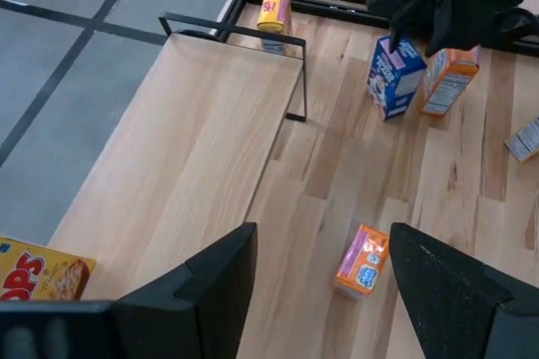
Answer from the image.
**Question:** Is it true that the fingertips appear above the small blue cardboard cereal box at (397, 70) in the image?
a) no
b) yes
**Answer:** a

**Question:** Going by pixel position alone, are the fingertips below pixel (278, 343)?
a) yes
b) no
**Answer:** b

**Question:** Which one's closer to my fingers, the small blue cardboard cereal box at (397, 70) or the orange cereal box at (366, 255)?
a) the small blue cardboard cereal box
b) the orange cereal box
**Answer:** b

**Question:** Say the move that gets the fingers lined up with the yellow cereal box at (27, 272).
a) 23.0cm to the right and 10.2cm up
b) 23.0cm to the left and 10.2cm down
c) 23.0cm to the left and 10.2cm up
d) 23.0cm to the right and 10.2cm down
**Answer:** b

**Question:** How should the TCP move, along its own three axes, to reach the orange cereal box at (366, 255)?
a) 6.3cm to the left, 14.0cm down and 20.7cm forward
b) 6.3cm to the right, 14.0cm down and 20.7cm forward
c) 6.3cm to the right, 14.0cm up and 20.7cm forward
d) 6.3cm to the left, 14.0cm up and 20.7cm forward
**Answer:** b

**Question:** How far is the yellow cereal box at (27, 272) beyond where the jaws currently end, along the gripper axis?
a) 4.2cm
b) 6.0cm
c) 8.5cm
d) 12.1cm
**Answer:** d

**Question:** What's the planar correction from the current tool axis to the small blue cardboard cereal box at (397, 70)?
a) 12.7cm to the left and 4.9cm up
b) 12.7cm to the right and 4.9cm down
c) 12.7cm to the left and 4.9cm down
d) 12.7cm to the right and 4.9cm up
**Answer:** d

